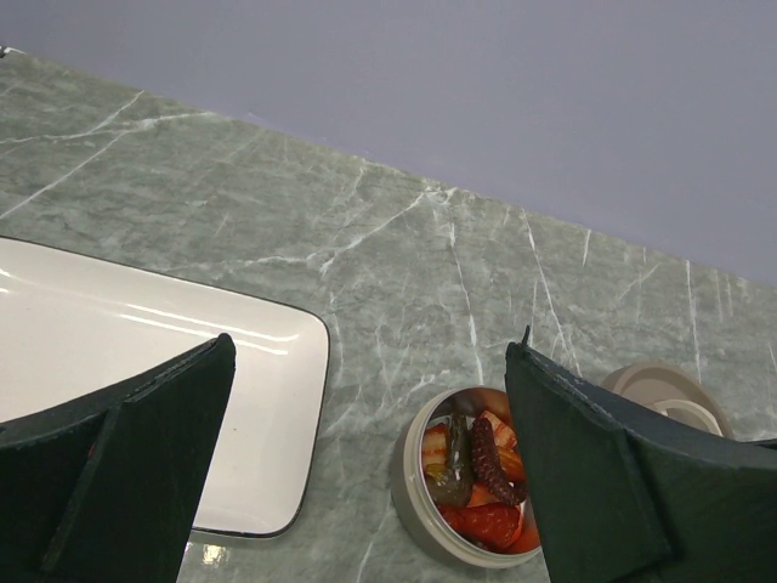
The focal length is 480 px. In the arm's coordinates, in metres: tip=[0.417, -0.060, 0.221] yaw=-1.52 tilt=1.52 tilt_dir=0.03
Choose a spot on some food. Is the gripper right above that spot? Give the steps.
Food: at (481, 509)
Where the gripper would land: (279, 490)
Offset right in the image ≈ 0.129 m
Offset up in the image ≈ -0.003 m
Image right, in the arm's axes = (cos(yaw), sin(yaw)) = (cos(-1.52), sin(-1.52)) = (0.051, -0.999)
Image up, in the arm's axes = (-sin(yaw), cos(yaw)) = (0.999, 0.051)
Move = offset right × image right + offset up × image up = 0.129 × (0.051, -0.999) + (-0.003) × (0.999, 0.051) = (0.004, -0.129) m
Goal = tip + move = (0.417, -0.060) + (0.004, -0.129) = (0.421, -0.189) m
Length of the move = √(0.004² + (-0.129)²) = 0.129 m
Lined up (within 0.02 m)? 0.129 ≥ 0.02, so no
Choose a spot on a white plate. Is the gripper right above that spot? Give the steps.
White plate: at (88, 322)
Where the gripper would land: (279, 490)
Offset right in the image ≈ -0.138 m
Offset up in the image ≈ 0.093 m
Image right, in the arm's axes = (cos(yaw), sin(yaw)) = (cos(-1.52), sin(-1.52)) = (0.051, -0.999)
Image up, in the arm's axes = (-sin(yaw), cos(yaw)) = (0.999, 0.051)
Move = offset right × image right + offset up × image up = -0.138 × (0.051, -0.999) + 0.093 × (0.999, 0.051) = (0.086, 0.143) m
Goal = tip + move = (0.417, -0.060) + (0.086, 0.143) = (0.503, 0.083) m
Length of the move = √(0.086² + 0.143²) = 0.167 m
Lined up (within 0.02 m)? 0.167 ≥ 0.02, so no
